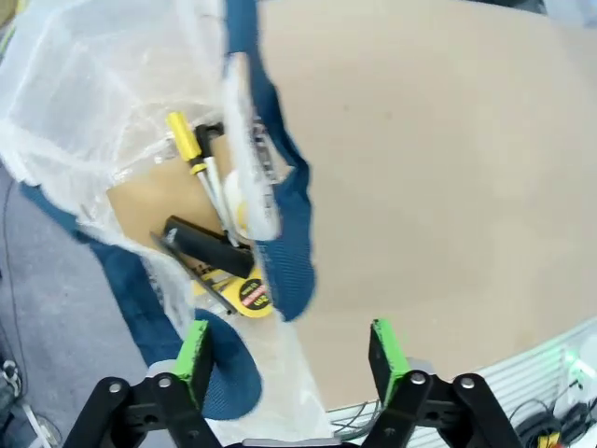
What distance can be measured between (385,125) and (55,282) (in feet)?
4.81

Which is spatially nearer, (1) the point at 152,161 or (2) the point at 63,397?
(1) the point at 152,161

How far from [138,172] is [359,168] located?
0.29 meters

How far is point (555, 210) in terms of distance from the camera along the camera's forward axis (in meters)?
0.45

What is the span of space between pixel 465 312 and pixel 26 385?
2000 millimetres

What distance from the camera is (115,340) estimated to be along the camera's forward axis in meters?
1.24

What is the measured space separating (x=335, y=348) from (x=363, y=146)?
0.910 feet

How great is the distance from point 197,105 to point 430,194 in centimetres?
32.9

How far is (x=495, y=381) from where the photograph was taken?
24.99 inches

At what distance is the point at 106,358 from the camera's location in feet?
4.08

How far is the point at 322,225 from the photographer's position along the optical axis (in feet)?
1.41

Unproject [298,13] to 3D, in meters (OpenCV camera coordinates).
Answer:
(0.001, -0.292, 0.394)

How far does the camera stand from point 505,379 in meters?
0.64

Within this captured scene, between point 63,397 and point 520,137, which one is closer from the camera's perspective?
point 520,137

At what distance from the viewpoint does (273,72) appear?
402 millimetres

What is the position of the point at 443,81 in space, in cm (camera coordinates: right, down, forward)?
(20.4, -20.7, 41.4)

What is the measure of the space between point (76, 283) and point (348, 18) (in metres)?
1.40

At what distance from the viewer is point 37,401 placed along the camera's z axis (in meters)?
1.24

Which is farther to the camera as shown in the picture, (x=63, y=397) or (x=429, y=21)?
(x=63, y=397)

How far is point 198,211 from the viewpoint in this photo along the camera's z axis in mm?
417

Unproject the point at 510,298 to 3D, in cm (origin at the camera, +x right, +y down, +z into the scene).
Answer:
(34.1, 11.1, 46.0)
